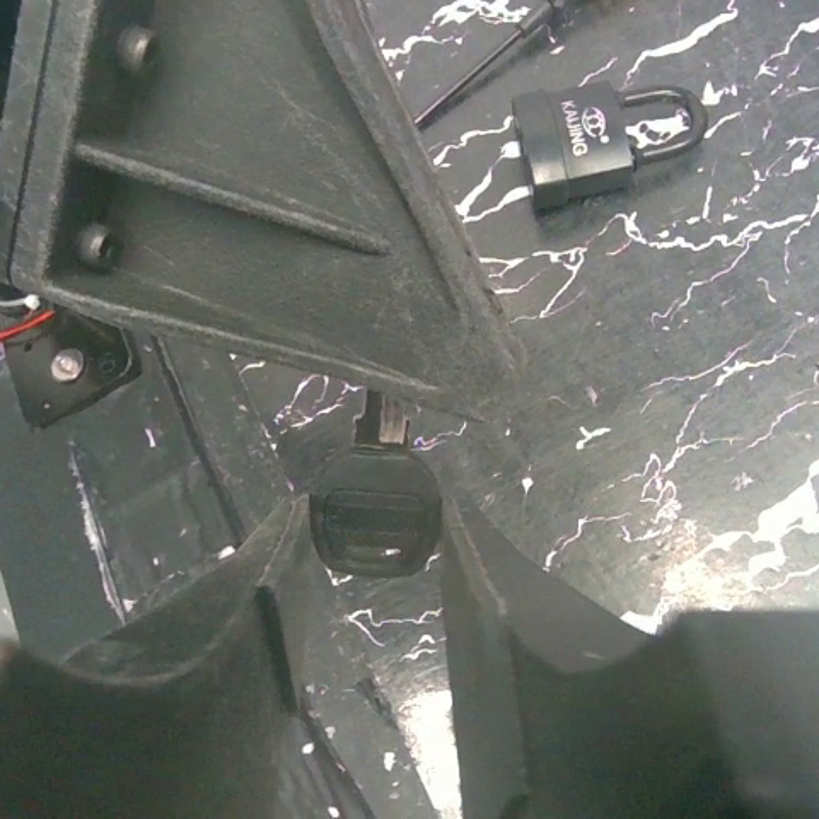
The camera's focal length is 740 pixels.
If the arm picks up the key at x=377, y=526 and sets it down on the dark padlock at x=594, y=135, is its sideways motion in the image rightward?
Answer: Yes.
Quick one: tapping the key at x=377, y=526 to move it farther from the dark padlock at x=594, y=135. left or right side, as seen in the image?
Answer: Right.
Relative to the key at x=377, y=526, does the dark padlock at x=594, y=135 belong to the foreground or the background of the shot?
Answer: The background.
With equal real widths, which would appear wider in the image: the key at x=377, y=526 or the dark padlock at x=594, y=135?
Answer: The key.
